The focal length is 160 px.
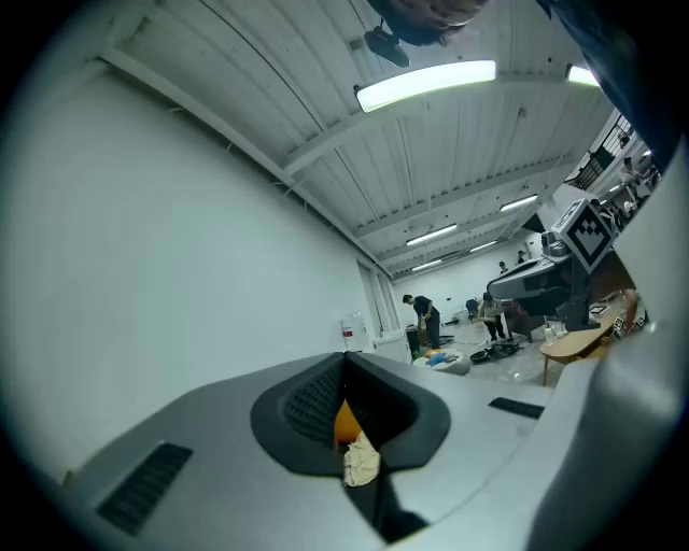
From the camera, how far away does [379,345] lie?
2.785 metres

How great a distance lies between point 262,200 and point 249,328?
120.4 centimetres

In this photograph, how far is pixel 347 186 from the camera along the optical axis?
88.90 inches

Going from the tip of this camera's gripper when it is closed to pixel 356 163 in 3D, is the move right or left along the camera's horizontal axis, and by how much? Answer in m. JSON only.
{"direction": "right", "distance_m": 0.172}

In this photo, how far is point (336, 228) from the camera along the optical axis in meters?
3.164

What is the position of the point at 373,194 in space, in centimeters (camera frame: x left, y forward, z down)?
(-49.6, 252.0, -132.6)

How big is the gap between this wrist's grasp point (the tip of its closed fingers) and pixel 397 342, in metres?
3.009

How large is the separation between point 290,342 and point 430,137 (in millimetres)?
2823

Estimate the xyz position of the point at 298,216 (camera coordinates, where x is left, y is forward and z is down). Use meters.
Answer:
(0.564, 1.976, -0.731)

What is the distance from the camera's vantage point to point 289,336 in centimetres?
120.6

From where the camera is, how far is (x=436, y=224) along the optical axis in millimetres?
3785

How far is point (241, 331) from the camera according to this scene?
86.8 cm

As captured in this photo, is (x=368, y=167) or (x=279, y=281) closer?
(x=279, y=281)

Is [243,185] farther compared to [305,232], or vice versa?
[305,232]

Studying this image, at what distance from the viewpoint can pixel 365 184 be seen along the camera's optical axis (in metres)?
2.283

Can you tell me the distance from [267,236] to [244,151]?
0.870 meters

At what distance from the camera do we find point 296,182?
1740mm

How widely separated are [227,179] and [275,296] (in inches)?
42.21

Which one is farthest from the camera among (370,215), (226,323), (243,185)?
(370,215)

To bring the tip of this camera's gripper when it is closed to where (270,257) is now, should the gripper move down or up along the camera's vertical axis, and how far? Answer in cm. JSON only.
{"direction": "up", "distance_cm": 19.3}

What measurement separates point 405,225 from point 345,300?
2414 mm

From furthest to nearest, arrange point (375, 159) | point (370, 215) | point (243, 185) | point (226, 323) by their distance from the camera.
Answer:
point (370, 215)
point (375, 159)
point (243, 185)
point (226, 323)

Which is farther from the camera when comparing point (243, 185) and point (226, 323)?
point (243, 185)

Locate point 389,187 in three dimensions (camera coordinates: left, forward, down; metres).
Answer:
(-0.754, 2.436, -1.416)

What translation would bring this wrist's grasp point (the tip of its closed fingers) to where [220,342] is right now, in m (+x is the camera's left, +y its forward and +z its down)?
(0.674, 0.613, 0.320)

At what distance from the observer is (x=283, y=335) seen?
3.805 feet

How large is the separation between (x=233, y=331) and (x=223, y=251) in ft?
1.704
